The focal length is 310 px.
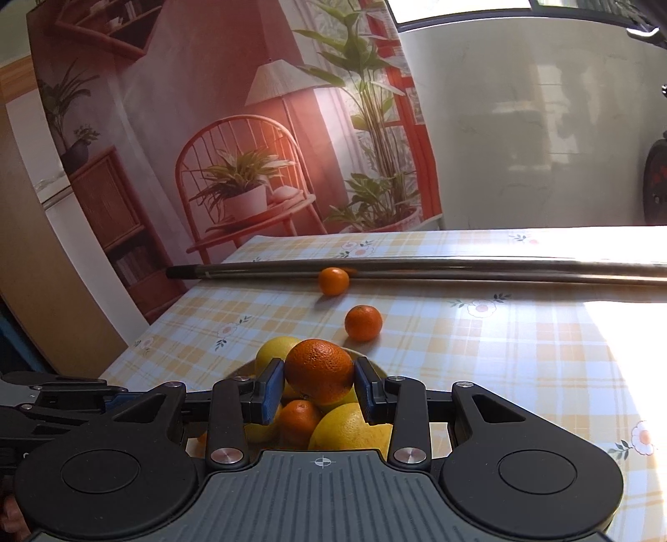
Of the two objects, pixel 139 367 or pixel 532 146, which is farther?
pixel 532 146

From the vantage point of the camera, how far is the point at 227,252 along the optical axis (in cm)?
101.0

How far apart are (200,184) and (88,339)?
0.750 meters

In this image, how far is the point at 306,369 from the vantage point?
137mm

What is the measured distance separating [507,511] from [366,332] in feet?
0.875

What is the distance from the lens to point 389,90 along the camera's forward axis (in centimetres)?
90.1

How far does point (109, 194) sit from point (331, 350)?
39.11 inches

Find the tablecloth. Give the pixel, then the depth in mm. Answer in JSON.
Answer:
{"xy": [542, 355], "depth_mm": 216}

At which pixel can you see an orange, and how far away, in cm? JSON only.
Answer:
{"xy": [319, 370], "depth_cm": 13.6}

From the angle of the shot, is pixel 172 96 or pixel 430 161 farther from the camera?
pixel 430 161

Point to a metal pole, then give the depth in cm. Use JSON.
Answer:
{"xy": [417, 267], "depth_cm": 35.7}

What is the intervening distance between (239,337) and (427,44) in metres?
1.296

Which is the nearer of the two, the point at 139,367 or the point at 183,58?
the point at 139,367

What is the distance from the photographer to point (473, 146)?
1.095 metres

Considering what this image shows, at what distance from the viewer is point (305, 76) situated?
0.813 metres

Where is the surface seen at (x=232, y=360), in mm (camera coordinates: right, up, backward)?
(-103, -82, -355)

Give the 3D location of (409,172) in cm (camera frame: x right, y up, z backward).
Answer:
(33.1, 43.6, -105.1)

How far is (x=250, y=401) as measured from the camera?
0.317 ft

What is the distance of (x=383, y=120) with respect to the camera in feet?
3.102

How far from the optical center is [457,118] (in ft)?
3.451
